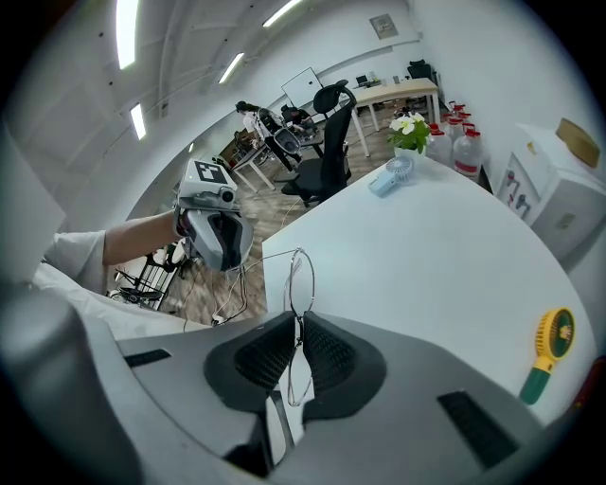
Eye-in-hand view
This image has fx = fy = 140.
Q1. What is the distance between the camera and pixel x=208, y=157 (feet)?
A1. 13.9 ft

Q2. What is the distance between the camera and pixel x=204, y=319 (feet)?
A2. 6.1 ft

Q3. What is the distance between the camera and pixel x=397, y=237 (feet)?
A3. 0.9 ft

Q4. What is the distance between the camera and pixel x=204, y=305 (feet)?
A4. 6.6 ft

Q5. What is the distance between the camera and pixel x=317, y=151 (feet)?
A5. 4.5 ft

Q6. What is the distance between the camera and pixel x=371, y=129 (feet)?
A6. 7.3 ft

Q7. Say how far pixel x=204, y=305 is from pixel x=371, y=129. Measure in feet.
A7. 14.6 ft

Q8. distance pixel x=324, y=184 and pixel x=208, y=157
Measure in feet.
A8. 17.7 ft

